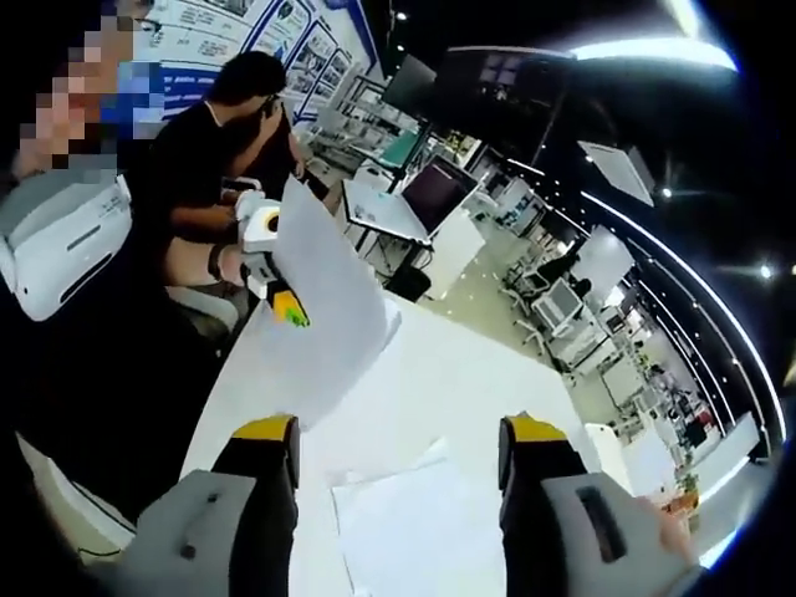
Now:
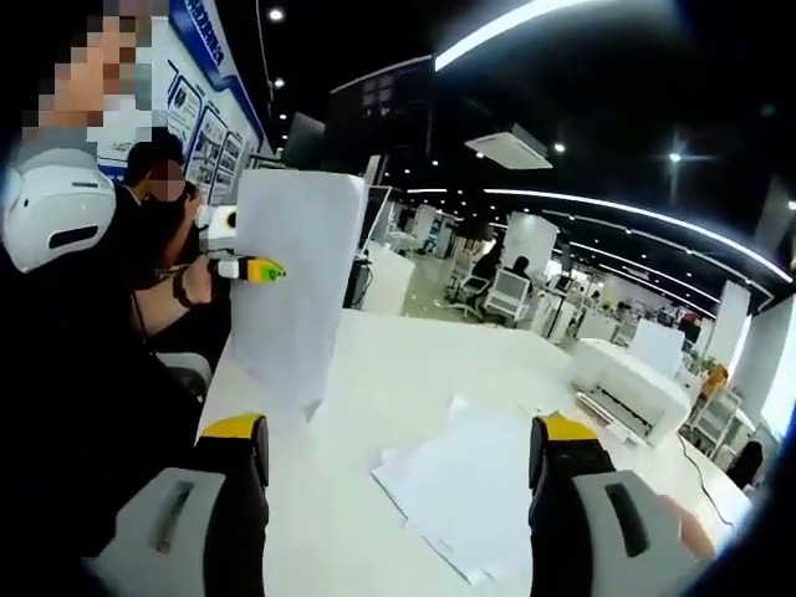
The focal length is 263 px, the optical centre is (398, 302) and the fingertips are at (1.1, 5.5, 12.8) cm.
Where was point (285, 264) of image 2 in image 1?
[308, 311]
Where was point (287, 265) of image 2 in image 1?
[311, 317]
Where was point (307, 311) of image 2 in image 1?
[328, 348]
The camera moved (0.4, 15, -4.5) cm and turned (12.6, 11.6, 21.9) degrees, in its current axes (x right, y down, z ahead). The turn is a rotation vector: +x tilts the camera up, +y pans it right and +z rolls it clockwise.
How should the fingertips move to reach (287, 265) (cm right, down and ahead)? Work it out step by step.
Match in image 1: (311, 317)
Lens distortion: small
Corrected for the turn = (311, 317) rotated by (-12.6, -11.6, -21.9) degrees = (267, 428)
Disparity in y = 428 − 265 = 163 px
Pixels from centre = 428 − 302 = 126 px
Depth = (focal length × move down − pixels from centre × move ahead) / disparity = (263 × 15 − 126 × (-4.5)) / 163 = (3945 − (-567)) / 163 = 4512 / 163 = 27.7 cm
Right of the camera ≈ -12.5 cm
Down from the camera ≈ -4.1 cm
Offset = (right, down, depth) − fingertips = (-12.5, -4.1, 27.7) − (1.1, 5.5, 12.8) = (-13.6, -9.6, 14.9) cm
Would closing now pinch that exact spot? no
